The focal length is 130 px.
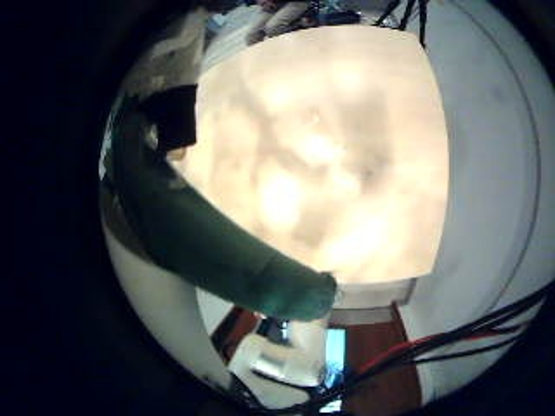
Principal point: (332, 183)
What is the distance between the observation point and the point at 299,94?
268 millimetres

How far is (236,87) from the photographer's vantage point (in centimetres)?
27.6

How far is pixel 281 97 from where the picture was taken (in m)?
0.272

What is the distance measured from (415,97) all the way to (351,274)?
48.1cm

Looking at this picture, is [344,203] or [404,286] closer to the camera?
[344,203]

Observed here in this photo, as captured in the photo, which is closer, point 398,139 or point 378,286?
point 398,139

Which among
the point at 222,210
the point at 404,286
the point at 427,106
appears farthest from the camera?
the point at 404,286

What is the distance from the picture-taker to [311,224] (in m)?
0.294

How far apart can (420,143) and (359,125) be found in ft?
0.485

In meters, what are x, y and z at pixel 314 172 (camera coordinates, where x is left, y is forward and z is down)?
(0.042, 0.282, -0.024)

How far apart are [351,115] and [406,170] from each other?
175mm

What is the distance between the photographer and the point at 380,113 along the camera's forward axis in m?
0.259

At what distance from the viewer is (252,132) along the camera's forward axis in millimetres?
285

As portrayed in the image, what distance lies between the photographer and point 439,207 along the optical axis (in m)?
0.269

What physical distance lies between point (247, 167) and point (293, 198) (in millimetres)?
152

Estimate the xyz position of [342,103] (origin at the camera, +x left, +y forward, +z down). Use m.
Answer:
(-0.019, 0.263, -0.180)

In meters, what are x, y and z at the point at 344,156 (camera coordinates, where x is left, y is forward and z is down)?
(-0.022, 0.275, -0.057)

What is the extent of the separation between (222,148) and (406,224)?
1.761 feet

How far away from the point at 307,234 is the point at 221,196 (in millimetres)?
289

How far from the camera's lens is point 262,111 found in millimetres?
278

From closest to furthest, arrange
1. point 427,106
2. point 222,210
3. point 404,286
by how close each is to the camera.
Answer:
1. point 427,106
2. point 222,210
3. point 404,286

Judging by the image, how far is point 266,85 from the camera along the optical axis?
10.67 inches
